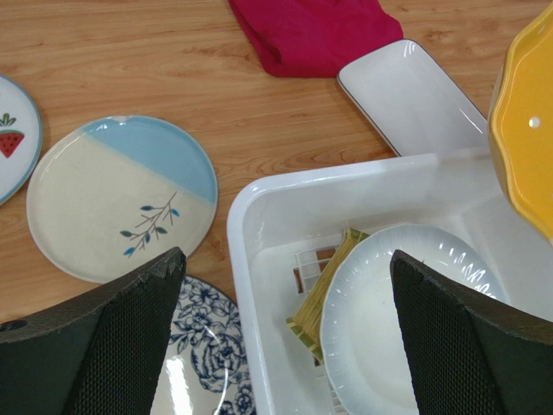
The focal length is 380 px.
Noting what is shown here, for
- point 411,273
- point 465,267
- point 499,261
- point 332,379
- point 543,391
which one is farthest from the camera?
point 499,261

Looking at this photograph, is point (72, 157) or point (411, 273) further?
point (72, 157)

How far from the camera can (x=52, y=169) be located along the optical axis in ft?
1.439

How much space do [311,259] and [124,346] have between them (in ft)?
1.109

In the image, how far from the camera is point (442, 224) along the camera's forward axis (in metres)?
0.461

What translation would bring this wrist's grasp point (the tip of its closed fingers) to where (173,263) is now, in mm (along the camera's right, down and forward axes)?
(-41, 0, -13)

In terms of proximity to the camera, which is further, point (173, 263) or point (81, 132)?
point (81, 132)

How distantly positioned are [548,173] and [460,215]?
0.810ft

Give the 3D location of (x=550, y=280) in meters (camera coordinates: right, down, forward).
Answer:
(0.292, 0.078, 0.384)

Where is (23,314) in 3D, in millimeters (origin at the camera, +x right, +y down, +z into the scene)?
(-262, 111, 391)

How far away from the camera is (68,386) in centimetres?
7.3

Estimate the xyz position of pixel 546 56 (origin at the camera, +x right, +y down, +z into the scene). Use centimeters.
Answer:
(17.1, -9.6, 22.9)

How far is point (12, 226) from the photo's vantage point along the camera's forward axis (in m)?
0.420

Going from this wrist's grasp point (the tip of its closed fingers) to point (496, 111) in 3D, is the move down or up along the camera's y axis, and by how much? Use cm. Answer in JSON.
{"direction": "up", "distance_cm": 8.0}

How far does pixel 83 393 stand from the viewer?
7.8 centimetres

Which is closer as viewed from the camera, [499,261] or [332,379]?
[332,379]

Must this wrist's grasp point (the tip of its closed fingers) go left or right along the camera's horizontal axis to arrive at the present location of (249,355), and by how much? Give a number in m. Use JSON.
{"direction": "left", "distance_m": 0.022}

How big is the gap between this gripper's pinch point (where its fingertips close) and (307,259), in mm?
280

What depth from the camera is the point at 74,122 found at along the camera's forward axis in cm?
47.2

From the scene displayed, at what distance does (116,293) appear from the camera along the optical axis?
9.7 cm

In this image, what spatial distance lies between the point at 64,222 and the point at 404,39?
522mm

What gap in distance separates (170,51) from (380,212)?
36.7cm

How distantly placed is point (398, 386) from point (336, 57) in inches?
16.51

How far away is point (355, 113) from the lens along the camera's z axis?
0.531 meters

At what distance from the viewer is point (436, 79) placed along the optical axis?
0.542 m

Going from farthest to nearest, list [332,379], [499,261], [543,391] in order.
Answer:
[499,261] > [332,379] > [543,391]

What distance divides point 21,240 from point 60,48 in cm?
26.4
